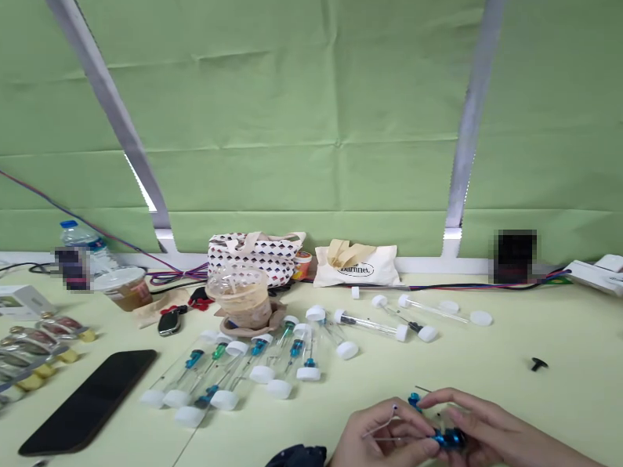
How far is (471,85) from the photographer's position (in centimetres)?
42.3

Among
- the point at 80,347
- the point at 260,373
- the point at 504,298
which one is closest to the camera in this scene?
the point at 260,373

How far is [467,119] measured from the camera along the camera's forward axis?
462 mm

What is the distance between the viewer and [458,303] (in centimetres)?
47.8

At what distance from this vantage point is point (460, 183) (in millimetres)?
536

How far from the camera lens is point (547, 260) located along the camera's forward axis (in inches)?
19.47

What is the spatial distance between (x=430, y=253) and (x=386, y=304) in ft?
0.640

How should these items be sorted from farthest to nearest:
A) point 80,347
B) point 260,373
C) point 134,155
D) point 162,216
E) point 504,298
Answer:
1. point 162,216
2. point 134,155
3. point 80,347
4. point 504,298
5. point 260,373

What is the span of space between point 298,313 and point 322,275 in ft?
0.459

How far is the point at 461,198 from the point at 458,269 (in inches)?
8.94

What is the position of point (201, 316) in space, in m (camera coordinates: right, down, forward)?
(-0.235, 0.243, 0.573)

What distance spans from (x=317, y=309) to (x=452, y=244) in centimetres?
37.2

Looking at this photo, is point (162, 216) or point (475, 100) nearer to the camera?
point (475, 100)

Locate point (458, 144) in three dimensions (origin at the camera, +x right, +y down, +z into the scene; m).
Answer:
(0.304, -0.241, 0.486)

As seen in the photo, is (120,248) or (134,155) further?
(120,248)

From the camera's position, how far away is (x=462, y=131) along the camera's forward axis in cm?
47.4

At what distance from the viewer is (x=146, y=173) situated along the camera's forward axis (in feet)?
2.360

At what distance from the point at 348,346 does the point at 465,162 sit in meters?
0.533

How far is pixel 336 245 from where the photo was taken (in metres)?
0.574

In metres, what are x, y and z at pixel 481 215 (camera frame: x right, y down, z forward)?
(0.374, -0.052, 0.507)

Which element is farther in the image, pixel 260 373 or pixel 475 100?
pixel 475 100

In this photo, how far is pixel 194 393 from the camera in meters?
0.375

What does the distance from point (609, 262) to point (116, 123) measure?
3.787 feet
